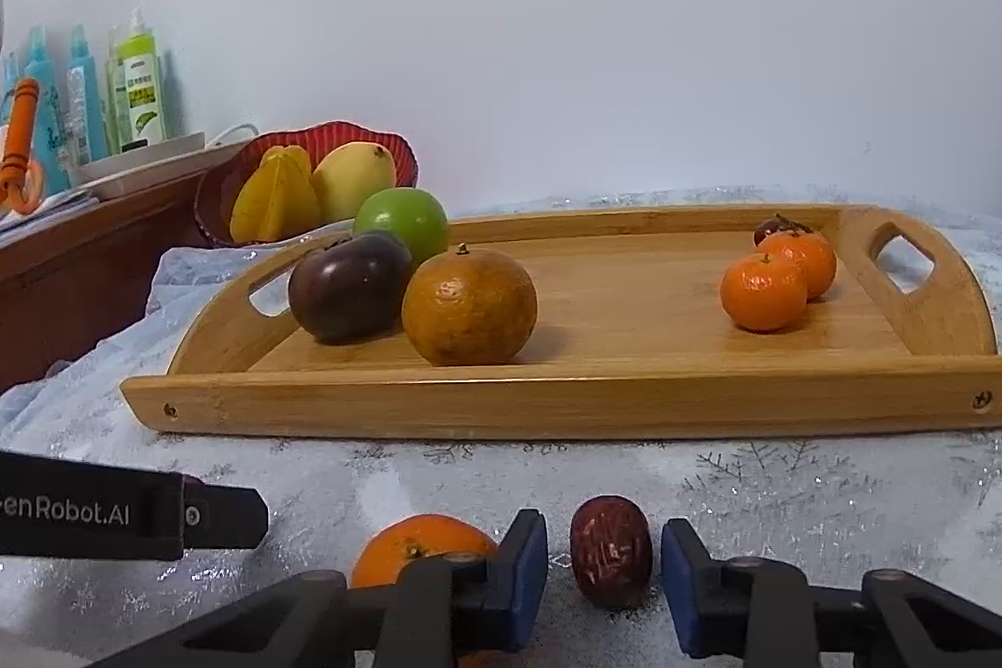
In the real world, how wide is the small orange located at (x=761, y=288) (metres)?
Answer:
Approx. 0.037 metres
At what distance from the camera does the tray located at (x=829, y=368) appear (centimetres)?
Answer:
Approx. 20.0 centimetres
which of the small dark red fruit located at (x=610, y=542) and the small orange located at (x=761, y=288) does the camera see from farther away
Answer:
The small orange
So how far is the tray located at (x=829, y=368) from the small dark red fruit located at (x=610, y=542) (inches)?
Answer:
Approx. 3.8 inches
